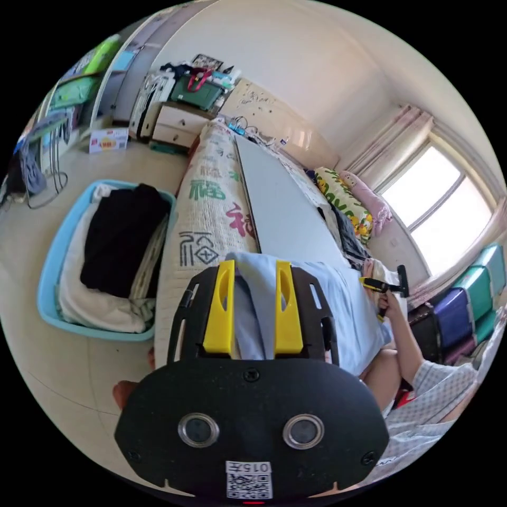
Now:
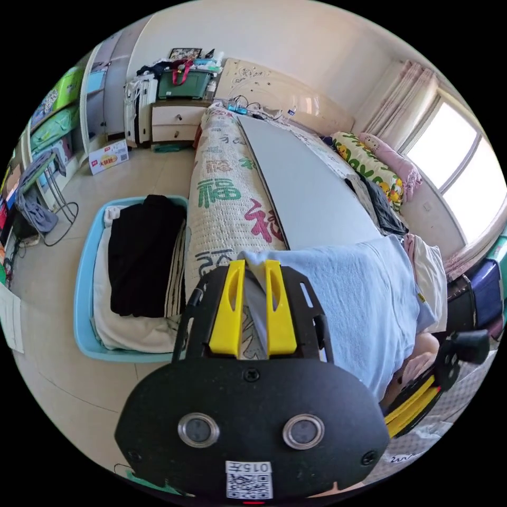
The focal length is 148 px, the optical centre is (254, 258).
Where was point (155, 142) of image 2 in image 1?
[154, 139]
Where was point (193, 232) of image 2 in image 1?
[180, 215]
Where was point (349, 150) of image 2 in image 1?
[328, 184]
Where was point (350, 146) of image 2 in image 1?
[330, 181]
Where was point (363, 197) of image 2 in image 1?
[331, 224]
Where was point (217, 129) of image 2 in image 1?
[215, 142]
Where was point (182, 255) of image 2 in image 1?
[161, 242]
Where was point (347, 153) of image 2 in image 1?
[325, 187]
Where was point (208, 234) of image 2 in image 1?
[193, 219]
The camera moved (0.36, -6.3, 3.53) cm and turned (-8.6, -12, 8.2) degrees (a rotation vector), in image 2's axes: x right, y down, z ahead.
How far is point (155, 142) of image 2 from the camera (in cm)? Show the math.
In image 1: (154, 139)
Lens distortion: too large to triangulate
Depth by eye: about 95.8 cm
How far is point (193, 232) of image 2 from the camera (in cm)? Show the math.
In image 1: (180, 215)
Lens distortion: too large to triangulate
Depth by eye: about 25.1 cm
